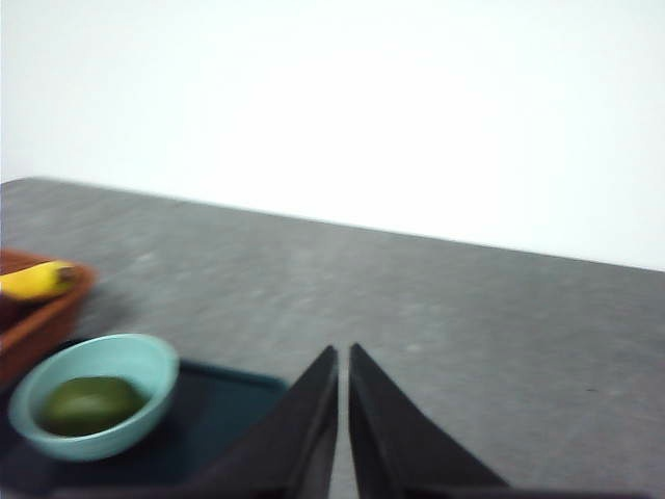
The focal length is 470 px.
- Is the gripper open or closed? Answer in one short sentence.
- The gripper is almost fully closed.
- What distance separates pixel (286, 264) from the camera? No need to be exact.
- Maybe 0.68 m.
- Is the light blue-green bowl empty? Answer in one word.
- No
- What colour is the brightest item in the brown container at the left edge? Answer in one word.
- Yellow
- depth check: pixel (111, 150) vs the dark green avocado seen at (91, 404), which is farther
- Probably pixel (111, 150).
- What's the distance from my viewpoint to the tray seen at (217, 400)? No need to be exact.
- That's 0.45 m.
